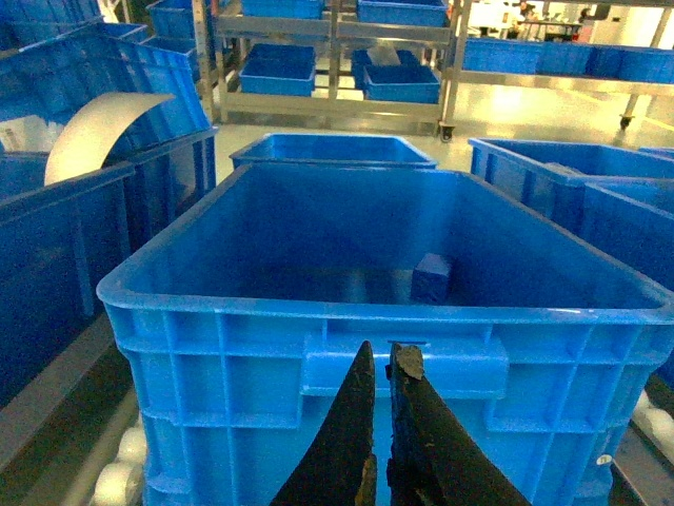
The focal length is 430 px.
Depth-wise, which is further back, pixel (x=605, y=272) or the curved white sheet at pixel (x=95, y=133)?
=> My answer is the curved white sheet at pixel (x=95, y=133).
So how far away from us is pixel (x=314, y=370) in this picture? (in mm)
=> 209 mm or so.
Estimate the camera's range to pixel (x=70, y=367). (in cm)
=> About 38.2 cm.
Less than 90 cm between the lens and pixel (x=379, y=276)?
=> yes
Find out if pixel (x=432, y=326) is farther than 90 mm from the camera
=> yes
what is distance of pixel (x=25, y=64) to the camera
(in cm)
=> It's about 55.9 cm away.
